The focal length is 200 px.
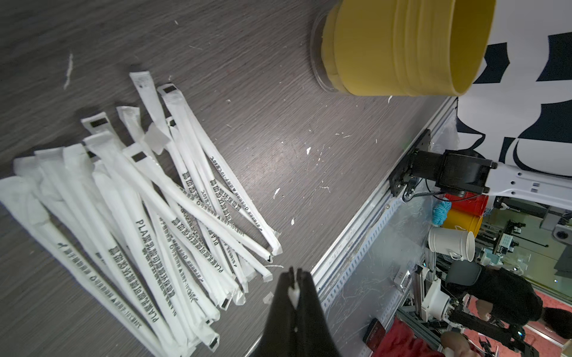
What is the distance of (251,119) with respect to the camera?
0.749ft

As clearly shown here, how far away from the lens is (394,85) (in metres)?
0.207

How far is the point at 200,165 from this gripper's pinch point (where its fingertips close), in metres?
0.147

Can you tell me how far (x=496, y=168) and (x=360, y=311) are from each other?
0.448 metres

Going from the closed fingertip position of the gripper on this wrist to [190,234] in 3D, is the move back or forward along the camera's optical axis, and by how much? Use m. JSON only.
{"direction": "forward", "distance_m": 0.107}

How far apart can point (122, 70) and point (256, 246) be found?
21.6cm

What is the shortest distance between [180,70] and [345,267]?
0.435 metres

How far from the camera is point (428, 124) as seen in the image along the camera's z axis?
548 millimetres

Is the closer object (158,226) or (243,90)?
(158,226)

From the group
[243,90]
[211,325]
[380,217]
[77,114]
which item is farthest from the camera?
[380,217]

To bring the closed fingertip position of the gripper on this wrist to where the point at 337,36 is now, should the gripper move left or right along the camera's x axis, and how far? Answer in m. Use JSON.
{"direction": "right", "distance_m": 0.052}

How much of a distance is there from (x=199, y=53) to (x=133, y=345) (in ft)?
0.922

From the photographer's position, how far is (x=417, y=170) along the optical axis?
492 millimetres

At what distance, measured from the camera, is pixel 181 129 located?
0.178 m

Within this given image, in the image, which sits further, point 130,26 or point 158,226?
point 158,226

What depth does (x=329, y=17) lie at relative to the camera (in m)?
0.234

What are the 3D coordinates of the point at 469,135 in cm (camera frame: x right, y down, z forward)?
(61.5, -11.6, 69.1)

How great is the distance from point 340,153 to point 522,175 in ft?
1.134

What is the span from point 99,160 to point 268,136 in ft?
0.507

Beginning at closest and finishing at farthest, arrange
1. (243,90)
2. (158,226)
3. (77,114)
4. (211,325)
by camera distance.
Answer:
(77,114) < (158,226) < (243,90) < (211,325)

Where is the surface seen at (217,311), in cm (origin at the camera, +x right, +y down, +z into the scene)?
(-9.5, 16.8, 25.6)

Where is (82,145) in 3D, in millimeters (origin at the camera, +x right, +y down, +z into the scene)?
(-155, -18, 148)

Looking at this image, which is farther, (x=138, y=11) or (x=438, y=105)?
(x=438, y=105)

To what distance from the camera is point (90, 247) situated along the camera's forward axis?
0.164 m

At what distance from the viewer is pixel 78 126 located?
14.7 centimetres

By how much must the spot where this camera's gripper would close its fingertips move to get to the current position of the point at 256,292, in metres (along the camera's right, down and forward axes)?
(-0.052, 0.119, 0.202)

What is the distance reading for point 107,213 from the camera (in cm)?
16.3
